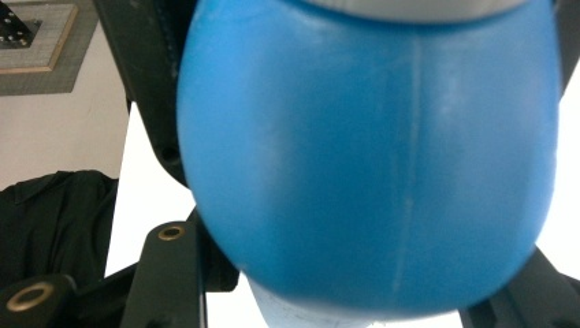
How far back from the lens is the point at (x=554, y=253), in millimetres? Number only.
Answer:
212
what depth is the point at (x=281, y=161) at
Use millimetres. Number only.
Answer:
51
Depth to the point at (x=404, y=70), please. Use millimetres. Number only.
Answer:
45
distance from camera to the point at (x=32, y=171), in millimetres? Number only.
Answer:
1015
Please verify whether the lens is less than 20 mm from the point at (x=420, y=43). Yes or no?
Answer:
No
